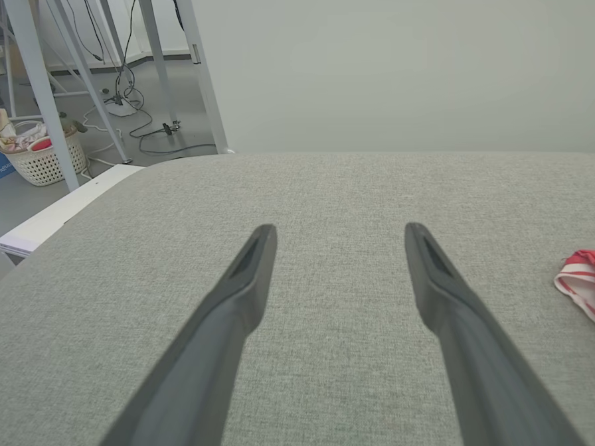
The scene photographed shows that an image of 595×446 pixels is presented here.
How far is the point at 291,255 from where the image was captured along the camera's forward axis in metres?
0.260

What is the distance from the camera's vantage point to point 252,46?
0.581 metres

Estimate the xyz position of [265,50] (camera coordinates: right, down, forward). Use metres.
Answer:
(-0.057, -0.313, 0.577)

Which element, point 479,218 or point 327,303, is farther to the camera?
point 479,218

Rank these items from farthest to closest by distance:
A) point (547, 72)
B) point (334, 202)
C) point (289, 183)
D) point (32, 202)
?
point (32, 202) > point (547, 72) > point (289, 183) > point (334, 202)

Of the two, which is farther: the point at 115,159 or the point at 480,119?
the point at 115,159

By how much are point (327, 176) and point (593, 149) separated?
1.778 ft

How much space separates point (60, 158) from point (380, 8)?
988mm

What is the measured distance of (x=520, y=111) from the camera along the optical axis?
52.5 centimetres

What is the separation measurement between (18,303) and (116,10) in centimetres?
280.5

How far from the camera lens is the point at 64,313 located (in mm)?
253

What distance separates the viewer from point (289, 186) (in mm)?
346

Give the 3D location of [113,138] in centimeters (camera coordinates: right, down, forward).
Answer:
(-69.7, -32.6, 128.1)

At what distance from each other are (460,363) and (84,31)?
9.723 ft

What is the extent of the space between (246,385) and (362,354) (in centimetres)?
6.9

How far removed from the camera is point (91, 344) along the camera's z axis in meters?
0.227

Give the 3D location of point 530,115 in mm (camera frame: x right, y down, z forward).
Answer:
(413, -191, 524)

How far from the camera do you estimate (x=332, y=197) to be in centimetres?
31.7

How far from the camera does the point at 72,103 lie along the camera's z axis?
2.143 m

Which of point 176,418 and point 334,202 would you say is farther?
point 334,202

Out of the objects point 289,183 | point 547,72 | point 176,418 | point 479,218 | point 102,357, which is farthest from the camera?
point 547,72

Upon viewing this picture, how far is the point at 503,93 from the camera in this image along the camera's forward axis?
51.7 cm

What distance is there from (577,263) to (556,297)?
0.030 metres
